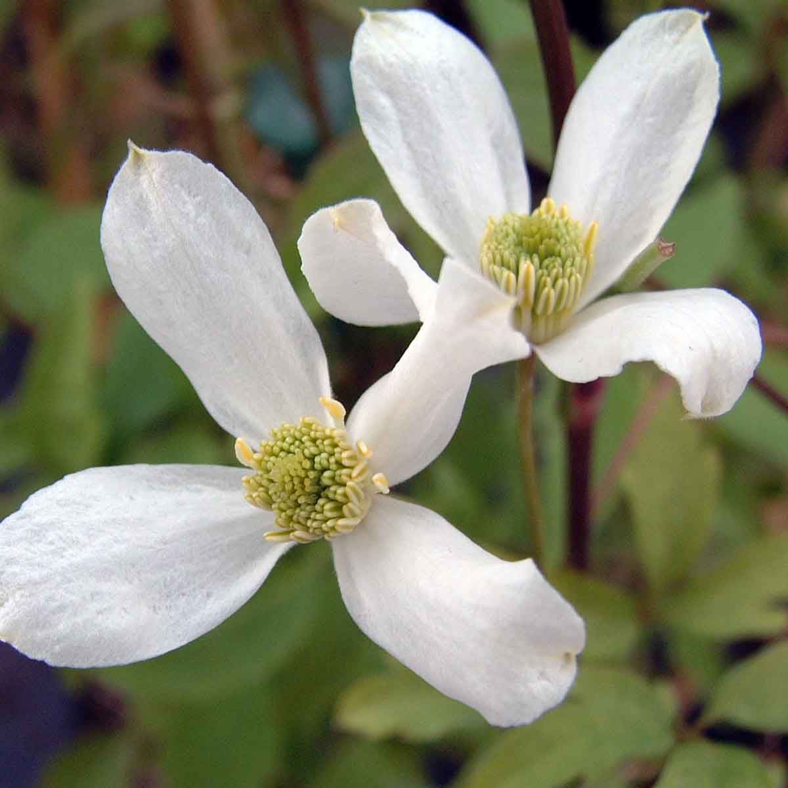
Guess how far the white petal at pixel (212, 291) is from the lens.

6.3 inches

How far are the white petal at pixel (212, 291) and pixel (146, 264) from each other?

0.3 inches

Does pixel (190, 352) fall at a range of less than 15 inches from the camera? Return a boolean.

true

